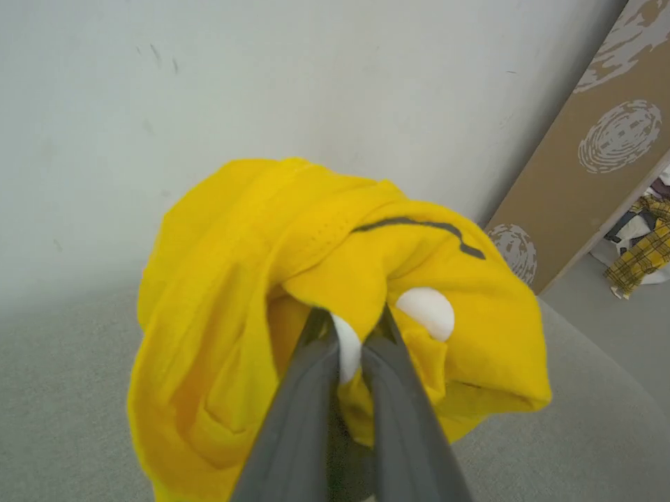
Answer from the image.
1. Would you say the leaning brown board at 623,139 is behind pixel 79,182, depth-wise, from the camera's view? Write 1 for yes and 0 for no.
1
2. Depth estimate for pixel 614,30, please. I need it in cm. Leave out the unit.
65.3
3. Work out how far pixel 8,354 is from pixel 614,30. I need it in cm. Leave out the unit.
109.3
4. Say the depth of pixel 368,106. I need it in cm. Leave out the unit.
52.1
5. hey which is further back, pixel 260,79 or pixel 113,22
pixel 260,79
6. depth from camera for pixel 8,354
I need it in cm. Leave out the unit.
28.8
